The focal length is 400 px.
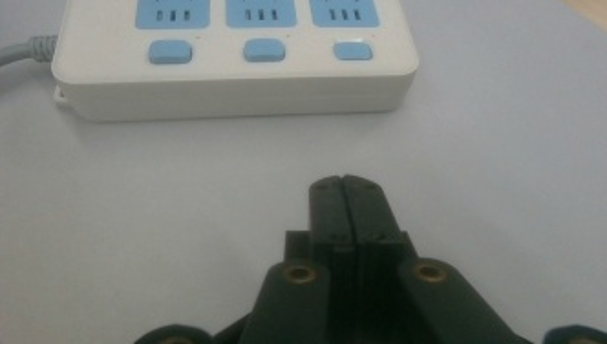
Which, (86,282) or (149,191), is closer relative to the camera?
(86,282)

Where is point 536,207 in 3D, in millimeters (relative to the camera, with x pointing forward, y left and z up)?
(192, -114, -18)

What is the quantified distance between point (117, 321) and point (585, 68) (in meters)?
0.29

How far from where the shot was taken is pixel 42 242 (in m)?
0.16

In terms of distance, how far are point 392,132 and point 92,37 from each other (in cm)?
15.0

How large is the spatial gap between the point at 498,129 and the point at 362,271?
0.17 meters

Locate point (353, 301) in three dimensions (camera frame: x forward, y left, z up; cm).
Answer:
(8.0, -1.0, -2.6)

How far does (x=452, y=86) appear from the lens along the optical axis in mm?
228

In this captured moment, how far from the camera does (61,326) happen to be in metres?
0.15

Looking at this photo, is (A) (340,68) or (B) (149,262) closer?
(B) (149,262)

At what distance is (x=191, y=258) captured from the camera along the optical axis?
0.17 meters

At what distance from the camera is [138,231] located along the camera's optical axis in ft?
0.56

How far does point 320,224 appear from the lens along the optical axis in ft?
0.29

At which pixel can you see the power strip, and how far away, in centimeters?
(234, 46), 18.7 centimeters

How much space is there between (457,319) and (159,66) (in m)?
0.16

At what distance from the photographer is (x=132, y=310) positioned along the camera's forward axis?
0.503ft

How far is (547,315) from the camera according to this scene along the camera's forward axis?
0.17 m

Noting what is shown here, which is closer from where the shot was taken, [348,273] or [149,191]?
[348,273]
